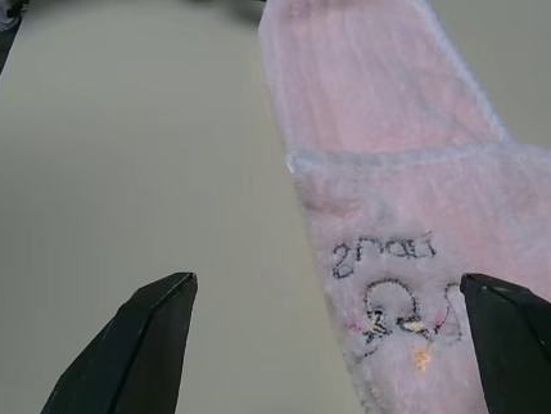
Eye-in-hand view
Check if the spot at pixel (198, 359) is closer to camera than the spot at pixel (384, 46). yes
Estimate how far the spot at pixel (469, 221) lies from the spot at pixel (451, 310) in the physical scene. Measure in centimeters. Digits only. 4.1
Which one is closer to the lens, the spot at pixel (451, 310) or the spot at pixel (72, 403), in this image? spot at pixel (72, 403)
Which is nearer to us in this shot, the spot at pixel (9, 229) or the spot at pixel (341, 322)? spot at pixel (341, 322)
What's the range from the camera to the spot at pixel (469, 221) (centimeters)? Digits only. 20.7
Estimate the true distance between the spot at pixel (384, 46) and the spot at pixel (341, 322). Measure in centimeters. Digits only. 21.3
